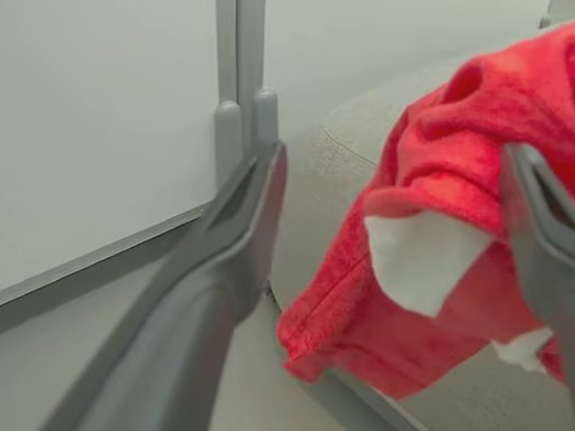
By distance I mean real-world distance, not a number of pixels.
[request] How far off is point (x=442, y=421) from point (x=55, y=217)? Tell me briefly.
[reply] Estimated: 49.6 cm.
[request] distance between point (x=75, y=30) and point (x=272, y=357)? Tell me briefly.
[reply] I'd say 45.1 cm.
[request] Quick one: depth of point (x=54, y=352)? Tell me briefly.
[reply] Approximately 73.4 cm.
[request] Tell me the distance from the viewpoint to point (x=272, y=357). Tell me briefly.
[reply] Close to 72.6 cm.
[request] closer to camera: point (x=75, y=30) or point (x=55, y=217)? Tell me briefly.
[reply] That's point (x=75, y=30).
